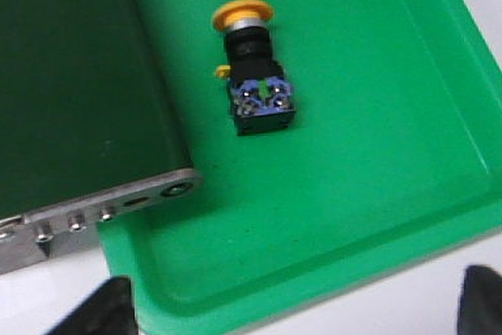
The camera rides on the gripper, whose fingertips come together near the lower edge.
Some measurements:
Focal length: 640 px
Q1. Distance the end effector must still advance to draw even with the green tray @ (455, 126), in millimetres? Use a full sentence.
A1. Looking down the gripper's axis, the fingertips are behind the green tray @ (455, 126) by 305 mm.

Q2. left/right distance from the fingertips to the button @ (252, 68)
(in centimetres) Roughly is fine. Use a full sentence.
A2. I need to move sideways to line up with the button @ (252, 68), and the move is 3 cm left.

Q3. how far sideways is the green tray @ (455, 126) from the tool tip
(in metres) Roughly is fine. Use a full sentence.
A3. Relative to the jaws, the side-to-side position of the green tray @ (455, 126) is 0.10 m right.

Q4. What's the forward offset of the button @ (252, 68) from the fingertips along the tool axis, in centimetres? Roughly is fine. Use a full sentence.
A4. Along the gripper's pointing direction, the button @ (252, 68) lies ahead of the fingertips by 27 cm.

